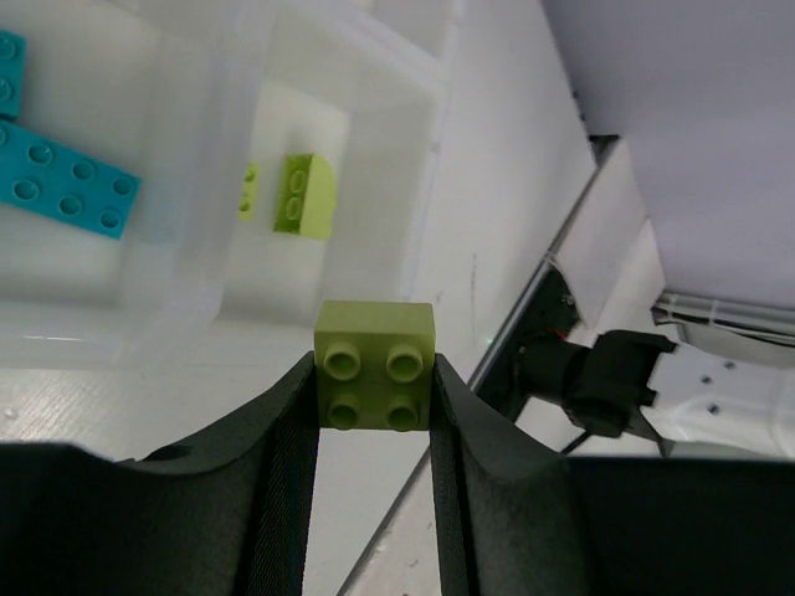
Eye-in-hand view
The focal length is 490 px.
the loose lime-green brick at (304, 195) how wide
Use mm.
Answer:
Approximately 35 millimetres.
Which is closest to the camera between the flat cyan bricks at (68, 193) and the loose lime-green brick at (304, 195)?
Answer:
The flat cyan bricks.
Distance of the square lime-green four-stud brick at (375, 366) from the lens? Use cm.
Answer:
Approximately 12.7 centimetres.
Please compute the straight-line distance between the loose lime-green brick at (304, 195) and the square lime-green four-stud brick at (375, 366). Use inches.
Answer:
Approximately 7.0 inches.
